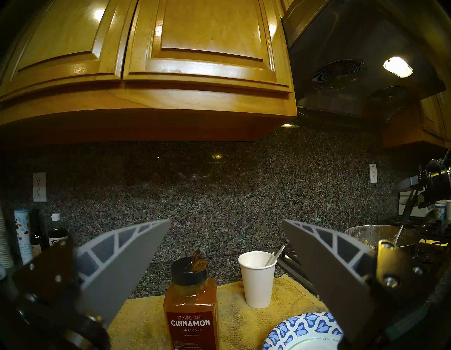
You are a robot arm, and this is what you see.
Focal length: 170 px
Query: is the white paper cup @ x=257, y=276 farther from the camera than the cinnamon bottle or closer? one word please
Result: farther
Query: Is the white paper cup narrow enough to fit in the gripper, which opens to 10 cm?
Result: yes
